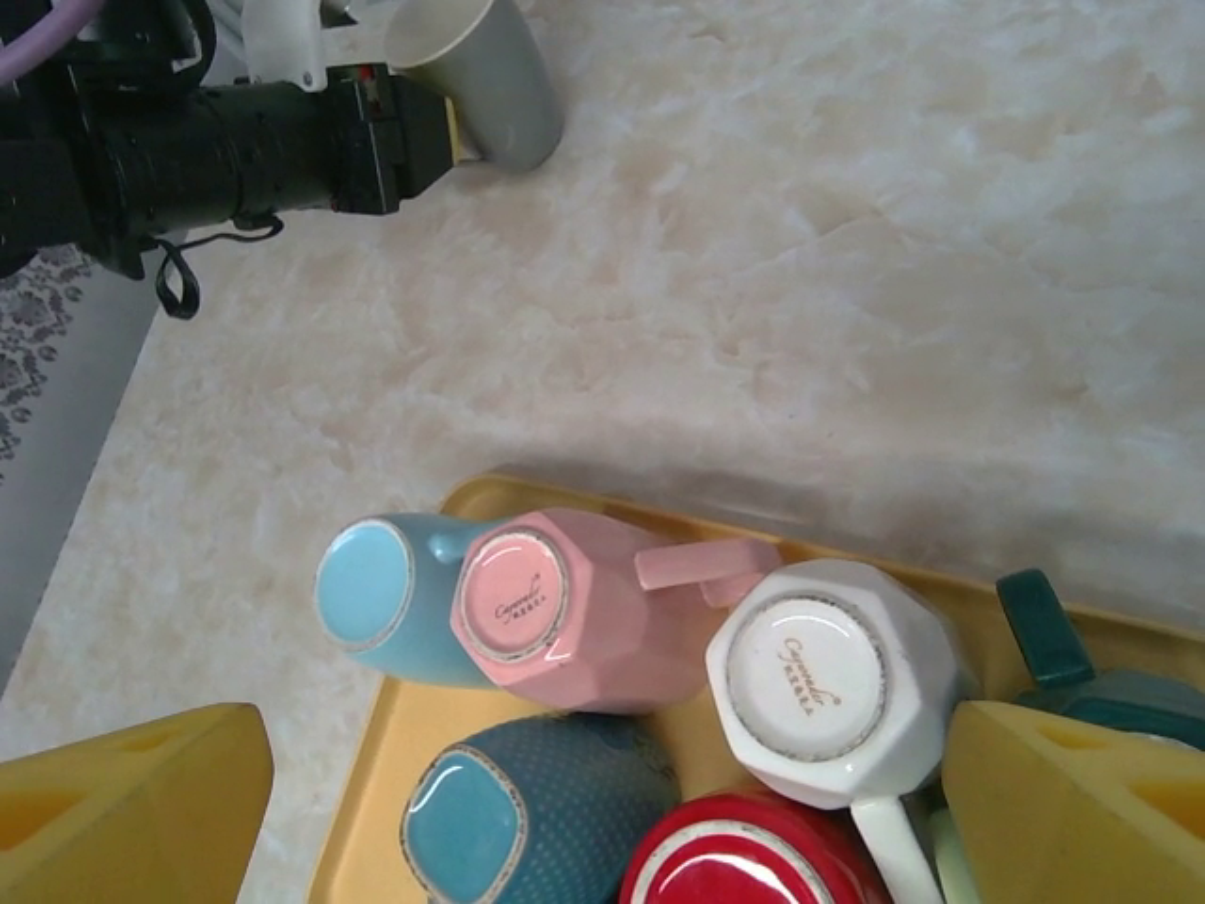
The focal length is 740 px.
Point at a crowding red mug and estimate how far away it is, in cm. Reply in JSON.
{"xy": [746, 846], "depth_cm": 22.7}
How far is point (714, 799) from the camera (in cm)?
24.1
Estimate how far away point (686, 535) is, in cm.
35.7
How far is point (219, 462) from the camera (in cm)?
56.0
